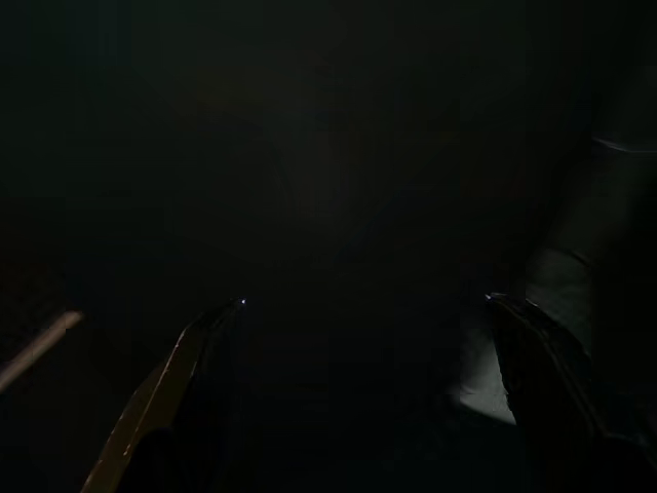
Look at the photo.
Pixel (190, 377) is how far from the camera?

Its depth is about 7.8 centimeters.

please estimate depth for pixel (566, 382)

Somewhere near 7.6 centimeters.

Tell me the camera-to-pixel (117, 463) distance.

I'd estimate 6.2 centimeters.

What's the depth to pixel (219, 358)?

8.6 centimeters or so.

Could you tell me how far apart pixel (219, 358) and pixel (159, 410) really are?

About 1.8 centimeters, straight-line.

